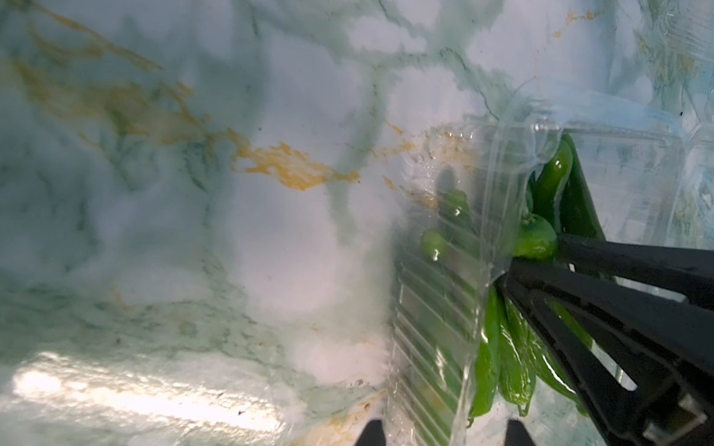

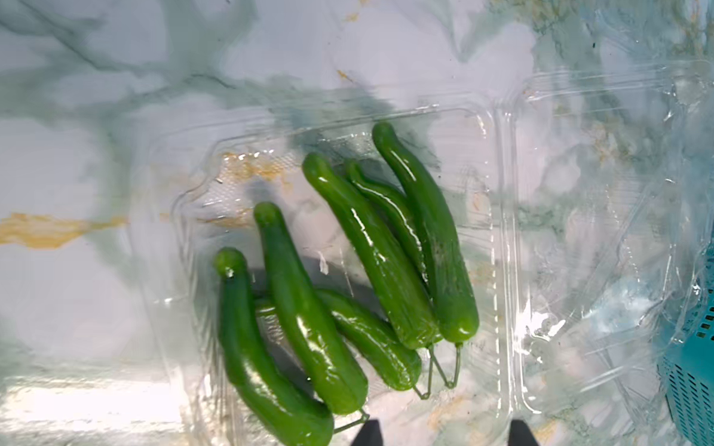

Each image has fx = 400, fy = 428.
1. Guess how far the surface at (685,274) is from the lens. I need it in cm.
39.6 cm
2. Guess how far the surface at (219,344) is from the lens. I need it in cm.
19.0 cm
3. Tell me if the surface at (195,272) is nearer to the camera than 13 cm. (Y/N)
N
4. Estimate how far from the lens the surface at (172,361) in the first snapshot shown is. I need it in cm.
12.6 cm
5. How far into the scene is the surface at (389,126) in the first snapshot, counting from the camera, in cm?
14.1 cm
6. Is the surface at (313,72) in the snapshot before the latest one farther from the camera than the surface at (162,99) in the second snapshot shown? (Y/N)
N
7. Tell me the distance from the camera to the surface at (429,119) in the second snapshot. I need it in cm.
21.4 cm
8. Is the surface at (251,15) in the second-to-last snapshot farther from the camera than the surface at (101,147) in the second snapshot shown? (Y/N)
N
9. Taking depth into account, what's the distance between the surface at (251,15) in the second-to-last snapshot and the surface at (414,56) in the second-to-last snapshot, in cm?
5.5 cm
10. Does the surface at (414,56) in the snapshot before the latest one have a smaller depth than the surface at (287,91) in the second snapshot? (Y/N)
Y
